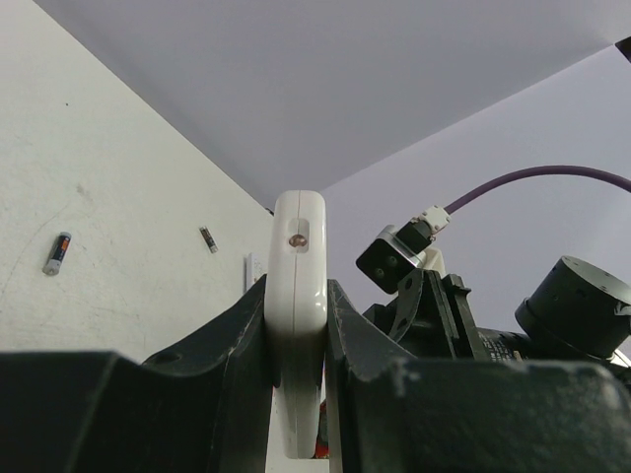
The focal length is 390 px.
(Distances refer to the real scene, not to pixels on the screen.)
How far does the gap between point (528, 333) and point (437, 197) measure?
2.321 ft

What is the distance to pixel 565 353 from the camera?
247 millimetres

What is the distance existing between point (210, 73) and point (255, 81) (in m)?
0.081

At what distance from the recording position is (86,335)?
0.310 metres

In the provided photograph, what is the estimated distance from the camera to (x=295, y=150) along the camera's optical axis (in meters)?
0.879

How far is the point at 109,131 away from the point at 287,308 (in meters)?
0.480

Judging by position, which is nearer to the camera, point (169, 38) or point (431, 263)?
point (431, 263)

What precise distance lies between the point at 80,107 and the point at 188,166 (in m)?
0.223

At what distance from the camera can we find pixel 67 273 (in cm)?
32.2

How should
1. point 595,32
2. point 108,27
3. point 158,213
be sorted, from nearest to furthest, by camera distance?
point 158,213, point 108,27, point 595,32

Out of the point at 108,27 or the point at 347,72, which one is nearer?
the point at 108,27

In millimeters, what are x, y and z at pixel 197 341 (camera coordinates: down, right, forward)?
(21, -25, 82)

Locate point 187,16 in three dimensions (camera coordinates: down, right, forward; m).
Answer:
(-0.329, -0.184, 0.562)

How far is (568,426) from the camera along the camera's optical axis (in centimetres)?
3.1

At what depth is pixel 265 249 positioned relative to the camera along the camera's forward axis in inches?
33.17

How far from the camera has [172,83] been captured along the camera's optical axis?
0.649 metres

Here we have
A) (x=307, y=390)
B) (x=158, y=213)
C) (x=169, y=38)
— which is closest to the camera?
(x=307, y=390)

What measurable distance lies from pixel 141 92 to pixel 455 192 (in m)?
0.701

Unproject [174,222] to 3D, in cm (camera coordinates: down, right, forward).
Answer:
(-2.6, -19.1, 52.9)

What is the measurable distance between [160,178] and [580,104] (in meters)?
0.930

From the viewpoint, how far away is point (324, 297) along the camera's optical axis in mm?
105

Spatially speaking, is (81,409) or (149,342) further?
(149,342)

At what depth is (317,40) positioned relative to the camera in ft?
2.139
